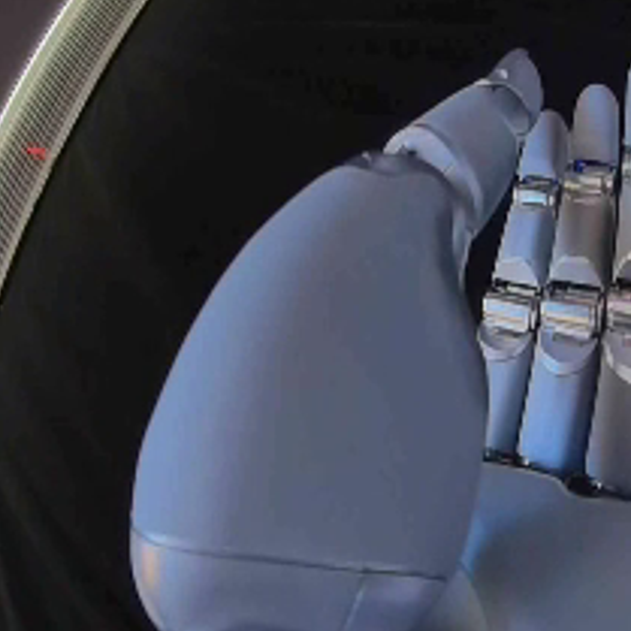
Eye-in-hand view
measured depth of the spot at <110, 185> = 1013 millimeters
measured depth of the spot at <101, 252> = 963 millimeters
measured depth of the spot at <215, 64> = 963 millimeters
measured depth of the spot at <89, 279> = 962 millimeters
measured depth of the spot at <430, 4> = 747 millimeters
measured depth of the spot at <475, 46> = 678 millimeters
